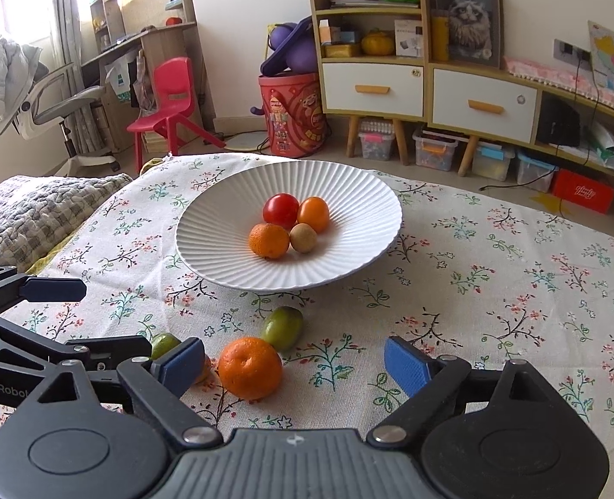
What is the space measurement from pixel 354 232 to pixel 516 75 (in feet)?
3.24

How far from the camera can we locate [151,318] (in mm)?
251

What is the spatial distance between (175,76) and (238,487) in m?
1.56

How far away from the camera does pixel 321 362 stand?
210 millimetres

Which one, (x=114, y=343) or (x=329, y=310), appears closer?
(x=114, y=343)

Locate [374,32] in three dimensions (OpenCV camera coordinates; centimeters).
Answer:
(25.8, -81.4, 98.4)

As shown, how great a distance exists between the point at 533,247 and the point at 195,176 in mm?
454

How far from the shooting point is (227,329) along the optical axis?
240 millimetres

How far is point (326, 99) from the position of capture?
42.78 inches

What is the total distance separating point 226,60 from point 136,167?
27.89 inches

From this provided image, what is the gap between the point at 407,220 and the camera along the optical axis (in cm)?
33.4

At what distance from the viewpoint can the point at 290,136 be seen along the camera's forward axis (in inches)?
48.71

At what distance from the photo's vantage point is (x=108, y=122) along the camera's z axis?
1.63 meters

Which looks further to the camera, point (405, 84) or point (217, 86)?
point (217, 86)

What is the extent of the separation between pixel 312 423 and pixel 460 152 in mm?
1143

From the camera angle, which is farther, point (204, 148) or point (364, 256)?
point (204, 148)

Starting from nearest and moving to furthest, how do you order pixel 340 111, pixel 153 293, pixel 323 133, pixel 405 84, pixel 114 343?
1. pixel 114 343
2. pixel 153 293
3. pixel 405 84
4. pixel 340 111
5. pixel 323 133

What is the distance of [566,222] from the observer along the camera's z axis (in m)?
0.32

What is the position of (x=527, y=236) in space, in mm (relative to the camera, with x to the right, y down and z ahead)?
(253, -18, 304)

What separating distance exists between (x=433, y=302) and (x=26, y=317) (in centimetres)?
42.2

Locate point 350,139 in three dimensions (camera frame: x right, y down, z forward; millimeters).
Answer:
(170, -425, 1181)

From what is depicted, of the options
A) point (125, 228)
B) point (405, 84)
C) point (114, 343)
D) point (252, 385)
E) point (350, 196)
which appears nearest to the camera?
point (114, 343)

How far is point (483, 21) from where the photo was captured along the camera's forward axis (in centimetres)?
82.7
